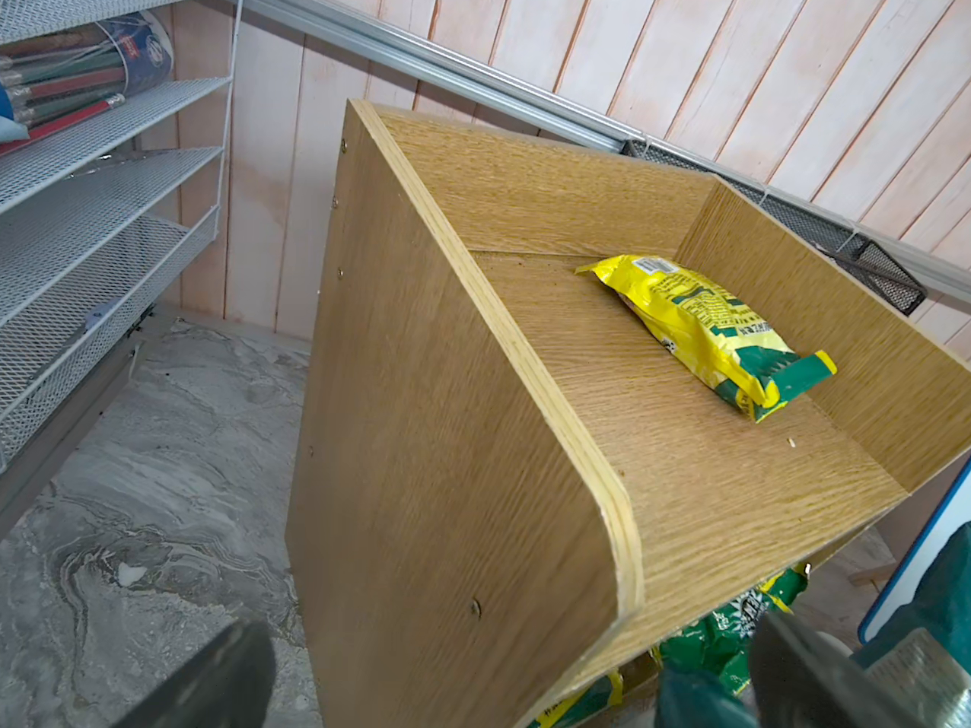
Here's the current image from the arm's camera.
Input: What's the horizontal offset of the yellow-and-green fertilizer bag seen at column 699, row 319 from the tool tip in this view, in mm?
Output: It's 115 mm to the right.
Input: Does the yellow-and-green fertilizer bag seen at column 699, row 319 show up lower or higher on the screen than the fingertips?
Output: In the image, the yellow-and-green fertilizer bag seen at column 699, row 319 appears higher than the fingertips.
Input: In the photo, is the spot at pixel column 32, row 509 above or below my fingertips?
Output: The spot at pixel column 32, row 509 appears above the fingertips in the photo.
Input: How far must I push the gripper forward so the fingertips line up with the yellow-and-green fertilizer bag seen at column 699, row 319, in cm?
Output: That'd be 22.5 cm.
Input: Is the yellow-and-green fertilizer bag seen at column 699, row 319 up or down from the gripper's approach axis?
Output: It's down in the gripper's frame.
